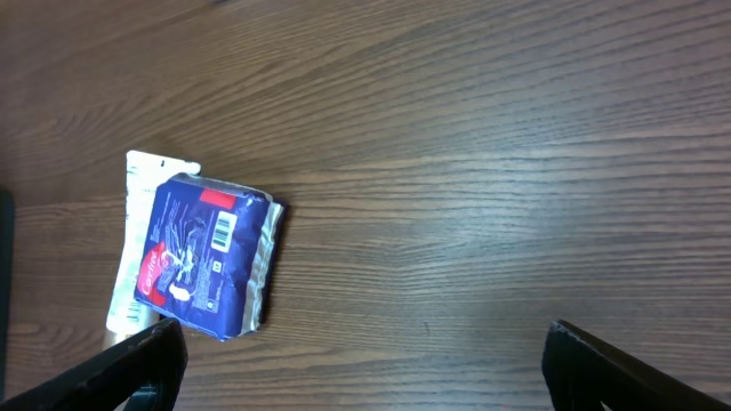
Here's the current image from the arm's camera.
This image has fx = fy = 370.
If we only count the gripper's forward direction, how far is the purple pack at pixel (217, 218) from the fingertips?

213 mm.

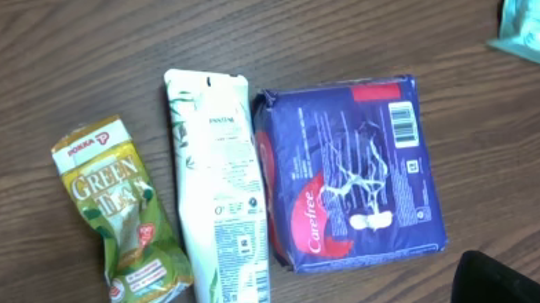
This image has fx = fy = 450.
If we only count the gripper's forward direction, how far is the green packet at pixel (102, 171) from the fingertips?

184 mm.

